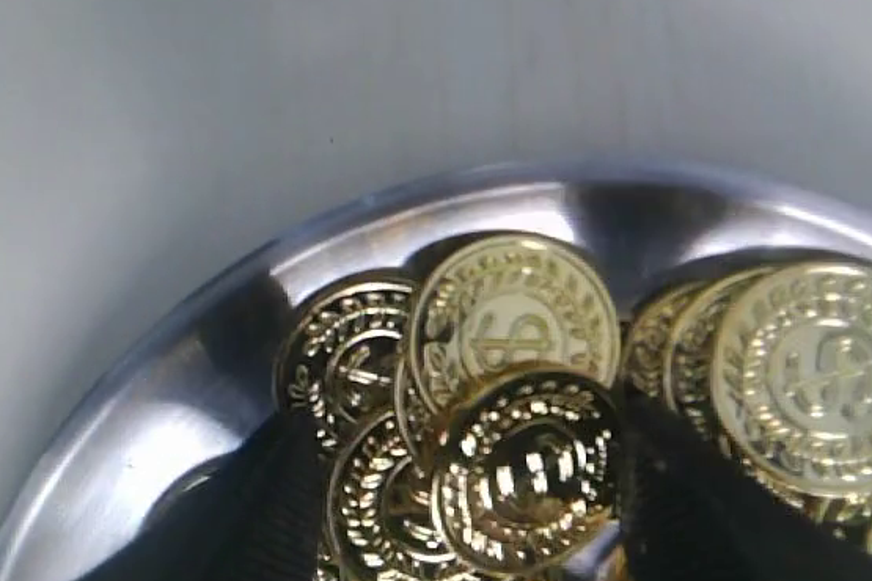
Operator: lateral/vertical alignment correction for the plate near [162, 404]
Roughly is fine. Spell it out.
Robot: Left by five centimetres and up by one centimetre
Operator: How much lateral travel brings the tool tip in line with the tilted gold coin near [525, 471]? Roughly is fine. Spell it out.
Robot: Right by one centimetre
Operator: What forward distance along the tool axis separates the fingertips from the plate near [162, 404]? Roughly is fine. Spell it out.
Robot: One centimetre
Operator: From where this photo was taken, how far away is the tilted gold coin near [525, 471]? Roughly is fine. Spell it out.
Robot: Twelve centimetres
